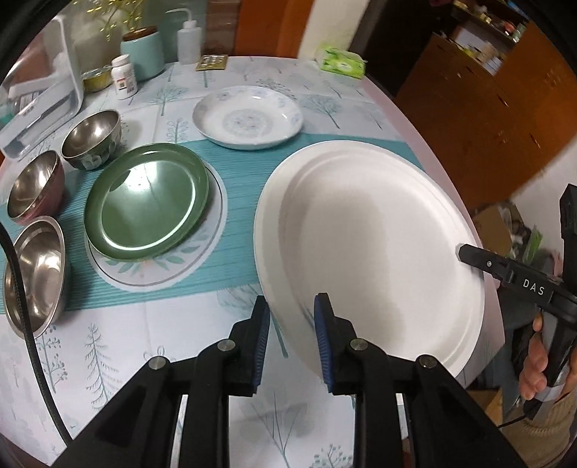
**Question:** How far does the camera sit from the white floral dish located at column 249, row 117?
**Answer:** 35.3 centimetres

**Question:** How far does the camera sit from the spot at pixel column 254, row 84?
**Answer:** 41.9 centimetres

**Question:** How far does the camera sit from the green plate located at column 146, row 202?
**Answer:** 24.9 centimetres

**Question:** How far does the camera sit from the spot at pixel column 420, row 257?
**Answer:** 18.9 centimetres

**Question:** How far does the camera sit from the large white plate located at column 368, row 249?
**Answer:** 18.0 centimetres

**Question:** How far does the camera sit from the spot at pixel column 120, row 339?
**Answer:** 17.6 centimetres

